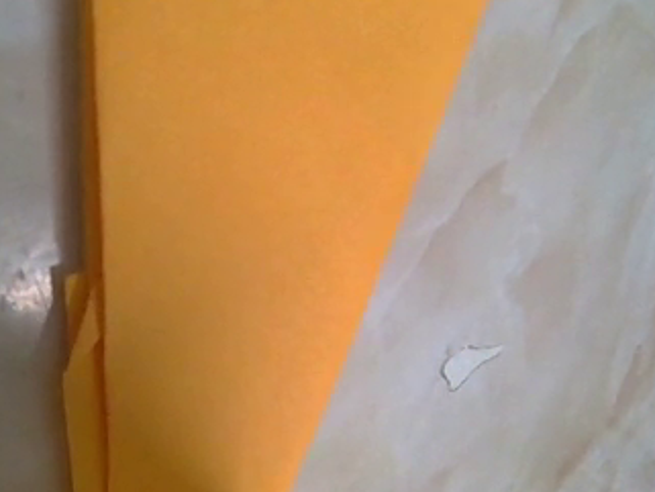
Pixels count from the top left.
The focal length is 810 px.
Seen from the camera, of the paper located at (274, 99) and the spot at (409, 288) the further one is the spot at (409, 288).
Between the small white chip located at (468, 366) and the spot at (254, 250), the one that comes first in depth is the spot at (254, 250).
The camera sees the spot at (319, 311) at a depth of 8.8 cm.
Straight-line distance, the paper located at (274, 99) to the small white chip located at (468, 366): 6.5 cm.
